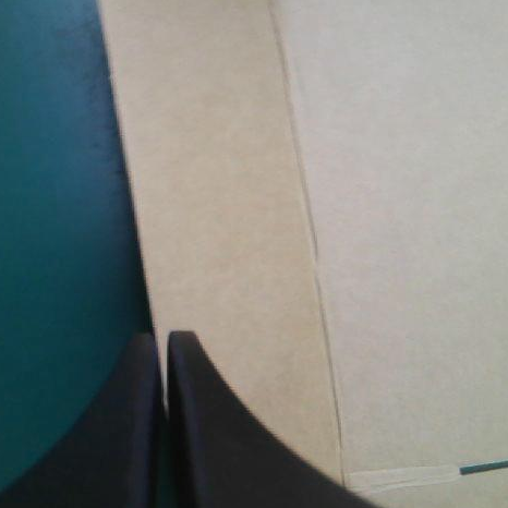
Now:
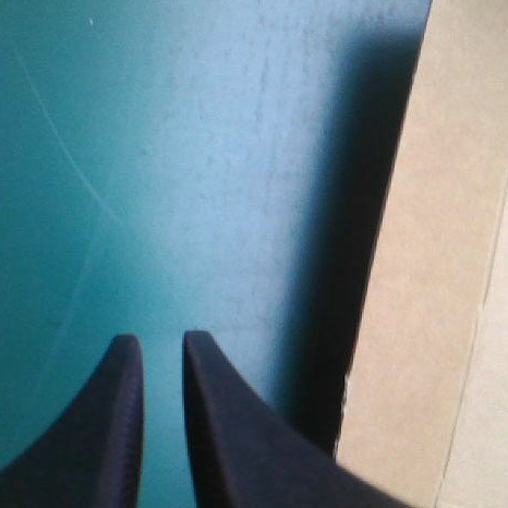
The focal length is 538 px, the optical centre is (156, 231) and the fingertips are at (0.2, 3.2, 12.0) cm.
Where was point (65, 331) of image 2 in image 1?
out of view
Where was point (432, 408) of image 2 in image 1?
[294, 386]
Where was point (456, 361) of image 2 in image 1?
[305, 327]
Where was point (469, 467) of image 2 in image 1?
[363, 428]
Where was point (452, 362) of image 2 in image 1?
[301, 330]
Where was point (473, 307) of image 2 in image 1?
[305, 267]
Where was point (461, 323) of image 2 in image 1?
[295, 288]
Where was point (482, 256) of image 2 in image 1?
[294, 212]
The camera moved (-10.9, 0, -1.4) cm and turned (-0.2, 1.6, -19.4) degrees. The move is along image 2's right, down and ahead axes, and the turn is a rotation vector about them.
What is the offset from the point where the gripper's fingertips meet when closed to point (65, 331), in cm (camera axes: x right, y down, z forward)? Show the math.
Same point in image 1: out of view, so can't triangulate
Depth by eye ≈ 27.5 cm
Right of the camera = (x − centre x) × depth ÷ focal length = (65 − 156) × 27.5 ÷ 538 = -4.7 cm
Down from the camera = (y − centre y) × depth ÷ focal length = (331 − 231) × 27.5 ÷ 538 = 5.1 cm
From the fingertips = (right, down, depth) − fingertips = (-4.7, 5.1, 27.5) − (0.2, 3.2, 12.0) = (-4.9, 1.9, 15.5) cm
Is that point where the fingertips would close? no
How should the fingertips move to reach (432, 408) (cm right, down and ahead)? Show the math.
Same point in image 1: (294, 386)
Lens distortion: small
With the camera's turn undone = (294, 386) rotated by (0.2, -1.6, 19.4) degrees = (220, 417)
Disparity in x = 220 − 432 = -212 px
Pixels from centre = 220 − 156 = 64 px
Depth = (focal length × move right − pixels from centre × move ahead) ÷ disparity = (538 × (-10.9) − 64 × (-1.4)) ÷ (-212) = (-5864.2 − (-89.6)) ÷ (-212) = -5774.6 ÷ (-212) = 27.2 cm
Right of the camera ≈ 13.8 cm
Down from the camera ≈ 8.8 cm
From the fingertips = (right, down, depth) − fingertips = (13.8, 8.8, 27.2) − (0.2, 3.2, 12.0) = (13.6, 5.6, 15.2) cm
Is that point where the fingertips would close? no
